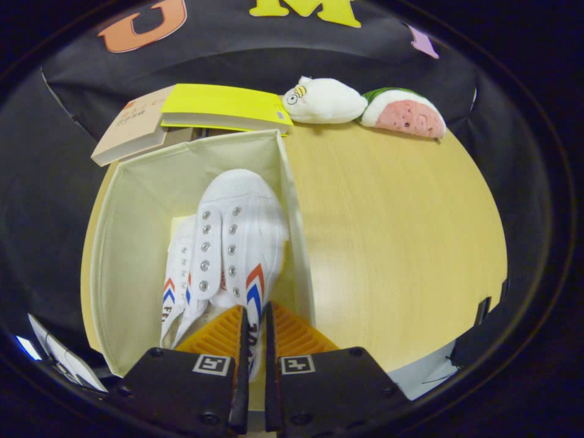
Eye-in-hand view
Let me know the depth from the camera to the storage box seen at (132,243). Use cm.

16.9 cm

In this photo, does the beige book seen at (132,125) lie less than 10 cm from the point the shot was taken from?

No

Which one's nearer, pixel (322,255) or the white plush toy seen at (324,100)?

Pixel (322,255)

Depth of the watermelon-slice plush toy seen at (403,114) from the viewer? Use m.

0.345 m

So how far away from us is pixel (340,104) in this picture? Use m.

0.342 m

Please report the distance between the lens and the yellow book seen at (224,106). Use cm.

30.7 cm

